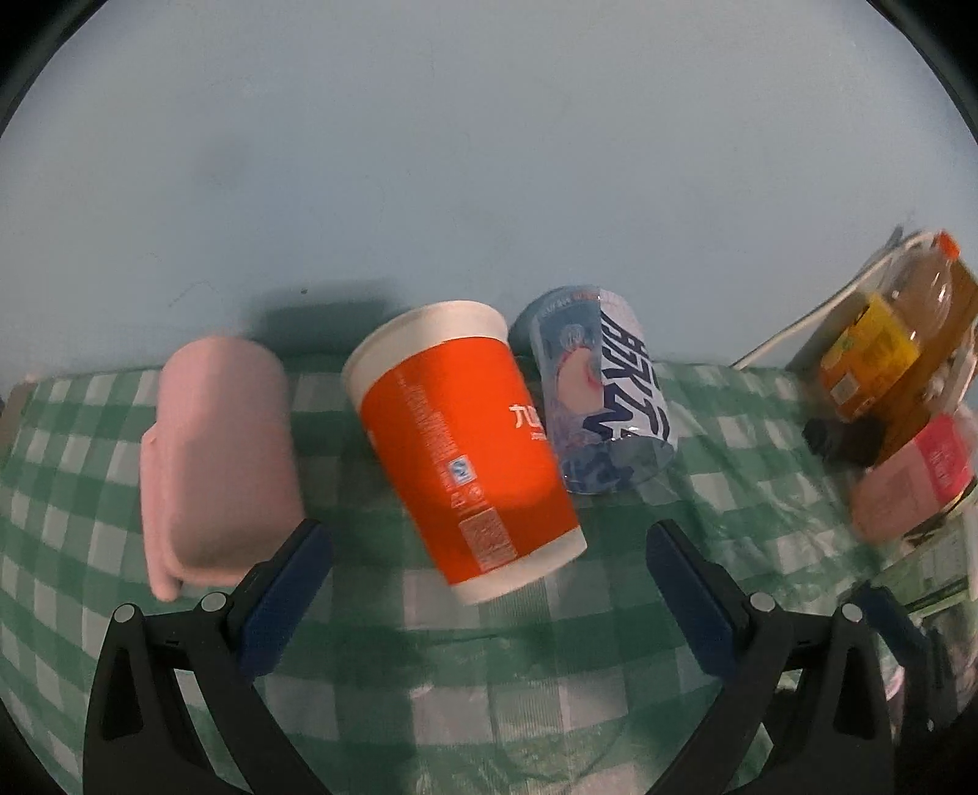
Side to side, the width of the orange paper cup located at column 470, row 446 is about 7cm.
In this photo, of the orange paper cup located at column 470, row 446 and the blue-and-white printed cup located at column 602, row 403, the more distant one is the blue-and-white printed cup.
From where the picture was taken, the green checked tablecloth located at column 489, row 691 is about 14cm away.
